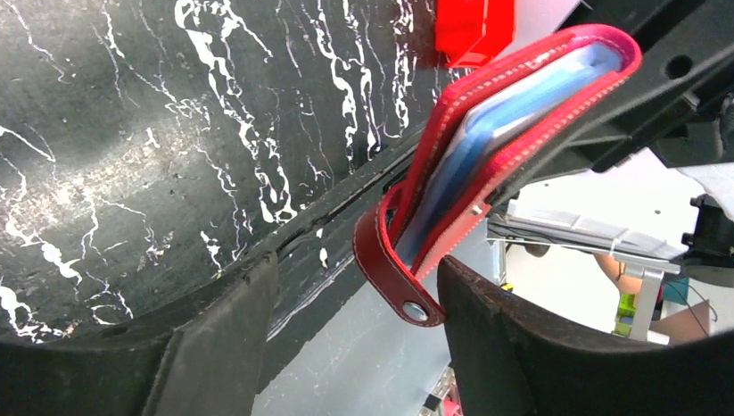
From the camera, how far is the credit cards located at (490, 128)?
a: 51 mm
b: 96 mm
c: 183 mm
b
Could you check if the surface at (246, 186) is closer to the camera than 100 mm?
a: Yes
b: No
b
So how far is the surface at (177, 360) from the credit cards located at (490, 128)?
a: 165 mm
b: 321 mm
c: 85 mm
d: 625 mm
c
